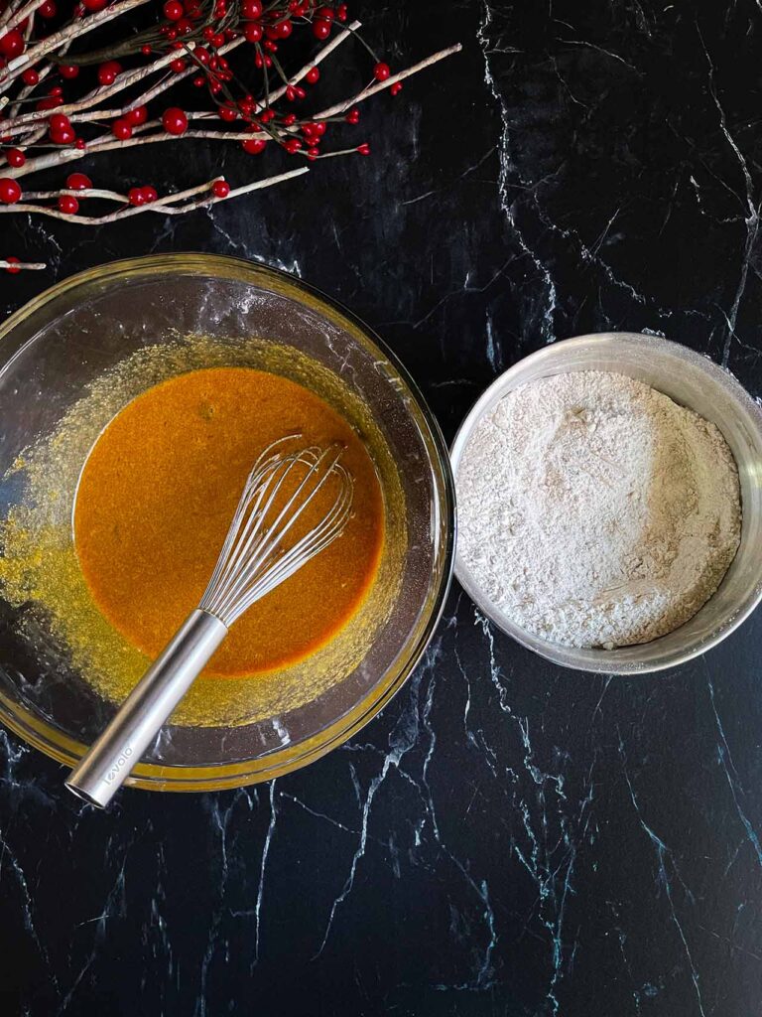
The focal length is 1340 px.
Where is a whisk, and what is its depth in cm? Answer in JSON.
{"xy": [224, 597], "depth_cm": 68.1}
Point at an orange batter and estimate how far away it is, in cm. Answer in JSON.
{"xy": [193, 510], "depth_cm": 71.4}
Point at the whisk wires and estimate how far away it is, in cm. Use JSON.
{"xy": [274, 522], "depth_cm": 70.8}
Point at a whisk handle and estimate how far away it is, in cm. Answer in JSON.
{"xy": [145, 710], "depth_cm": 62.3}
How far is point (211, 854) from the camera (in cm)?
75.8
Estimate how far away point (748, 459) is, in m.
0.735
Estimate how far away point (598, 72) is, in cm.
76.9
